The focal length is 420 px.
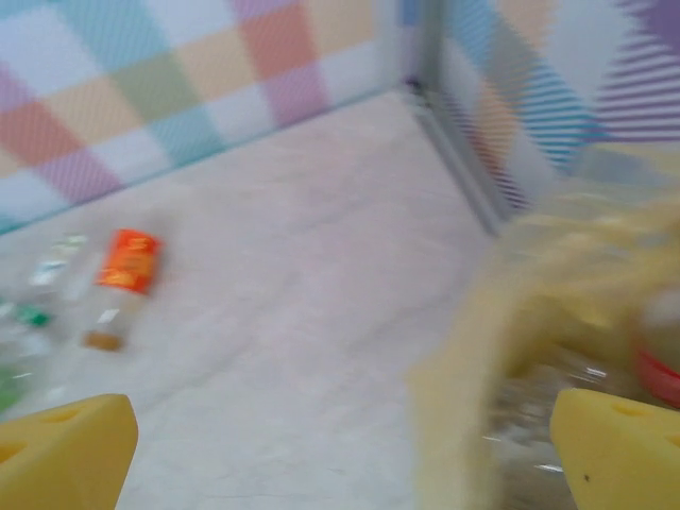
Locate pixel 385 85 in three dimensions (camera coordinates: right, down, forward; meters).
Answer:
(0.080, -0.274, 0.666)

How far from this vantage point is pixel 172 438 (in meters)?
0.463

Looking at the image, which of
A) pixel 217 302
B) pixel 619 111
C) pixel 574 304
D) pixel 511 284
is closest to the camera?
pixel 511 284

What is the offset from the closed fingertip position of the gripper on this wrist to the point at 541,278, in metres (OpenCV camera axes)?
(0.087, -0.025, 0.085)

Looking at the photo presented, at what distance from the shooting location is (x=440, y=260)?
1.673ft

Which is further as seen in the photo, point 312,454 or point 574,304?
point 312,454

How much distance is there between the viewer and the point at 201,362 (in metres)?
0.499

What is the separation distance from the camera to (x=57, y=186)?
2.048 ft

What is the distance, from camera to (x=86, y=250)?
0.603 m

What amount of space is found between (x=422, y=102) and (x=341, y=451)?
500 millimetres

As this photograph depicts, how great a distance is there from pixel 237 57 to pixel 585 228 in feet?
1.658

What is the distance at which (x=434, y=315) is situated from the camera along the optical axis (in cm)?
48.1

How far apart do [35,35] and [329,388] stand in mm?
504

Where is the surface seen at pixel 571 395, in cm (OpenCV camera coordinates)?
(4.9, 2.9, 8.6)

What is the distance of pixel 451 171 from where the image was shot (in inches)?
22.31

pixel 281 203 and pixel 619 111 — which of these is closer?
pixel 619 111

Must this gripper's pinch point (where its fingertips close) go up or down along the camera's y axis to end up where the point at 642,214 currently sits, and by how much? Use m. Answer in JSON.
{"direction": "up", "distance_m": 0.054}

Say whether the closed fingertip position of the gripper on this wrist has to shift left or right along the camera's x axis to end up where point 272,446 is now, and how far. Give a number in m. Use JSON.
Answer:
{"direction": "left", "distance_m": 0.068}

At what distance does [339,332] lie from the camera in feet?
1.606

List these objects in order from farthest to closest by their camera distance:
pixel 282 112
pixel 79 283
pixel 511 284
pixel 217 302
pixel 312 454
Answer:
1. pixel 282 112
2. pixel 79 283
3. pixel 217 302
4. pixel 312 454
5. pixel 511 284

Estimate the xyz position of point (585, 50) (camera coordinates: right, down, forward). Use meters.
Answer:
(0.215, -0.176, 0.354)

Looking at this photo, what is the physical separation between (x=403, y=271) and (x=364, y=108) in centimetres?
28.2

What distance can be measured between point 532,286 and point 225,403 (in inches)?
15.49

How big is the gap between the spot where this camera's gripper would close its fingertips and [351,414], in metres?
0.378

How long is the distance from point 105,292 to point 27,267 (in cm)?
15.0

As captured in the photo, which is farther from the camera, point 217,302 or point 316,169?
point 316,169

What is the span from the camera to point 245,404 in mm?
468
